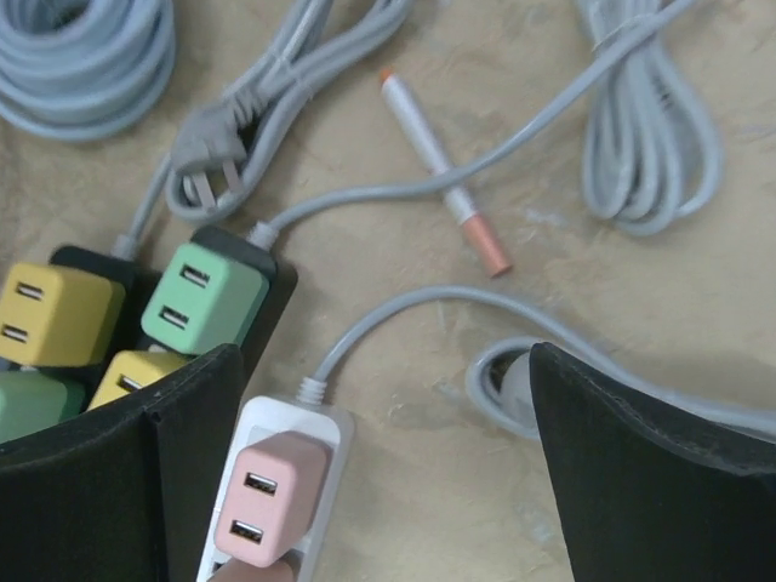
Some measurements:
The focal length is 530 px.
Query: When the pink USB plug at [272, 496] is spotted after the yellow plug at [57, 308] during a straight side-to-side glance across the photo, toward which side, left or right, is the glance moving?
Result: Right
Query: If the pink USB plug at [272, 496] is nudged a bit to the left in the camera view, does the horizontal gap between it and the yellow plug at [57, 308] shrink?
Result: Yes
